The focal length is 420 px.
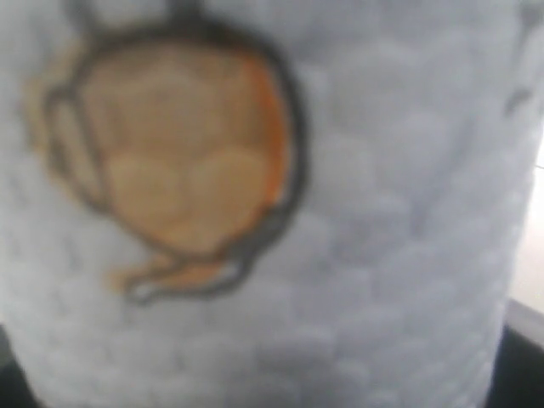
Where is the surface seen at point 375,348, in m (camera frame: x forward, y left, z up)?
(0.058, -0.014, -0.023)

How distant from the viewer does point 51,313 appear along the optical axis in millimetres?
58

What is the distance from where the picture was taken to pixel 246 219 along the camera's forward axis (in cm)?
5.2

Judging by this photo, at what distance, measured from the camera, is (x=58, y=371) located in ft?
0.203

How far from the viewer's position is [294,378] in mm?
57

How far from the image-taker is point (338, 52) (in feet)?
0.150

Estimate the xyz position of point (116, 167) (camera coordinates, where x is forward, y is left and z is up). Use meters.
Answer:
(0.050, 0.018, 0.002)

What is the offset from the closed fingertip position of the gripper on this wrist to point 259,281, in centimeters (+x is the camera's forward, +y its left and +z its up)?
(-6.6, 0.3, 1.9)

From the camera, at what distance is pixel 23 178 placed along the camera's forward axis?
0.051 meters

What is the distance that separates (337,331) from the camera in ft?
0.185

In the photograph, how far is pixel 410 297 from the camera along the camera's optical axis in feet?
0.189

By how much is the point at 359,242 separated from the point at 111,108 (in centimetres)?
3.4

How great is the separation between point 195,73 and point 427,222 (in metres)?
0.035

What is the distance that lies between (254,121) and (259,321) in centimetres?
2.6

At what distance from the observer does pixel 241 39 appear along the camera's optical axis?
45 millimetres

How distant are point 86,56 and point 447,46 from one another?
0.040 m

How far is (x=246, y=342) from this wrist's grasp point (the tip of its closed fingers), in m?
0.065

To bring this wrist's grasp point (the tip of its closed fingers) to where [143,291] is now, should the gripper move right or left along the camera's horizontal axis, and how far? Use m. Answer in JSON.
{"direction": "left", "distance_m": 0.018}

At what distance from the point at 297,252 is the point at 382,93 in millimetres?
22

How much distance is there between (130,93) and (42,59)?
0.010 metres

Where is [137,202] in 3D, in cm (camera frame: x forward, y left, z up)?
(5.1, 1.6, -0.2)
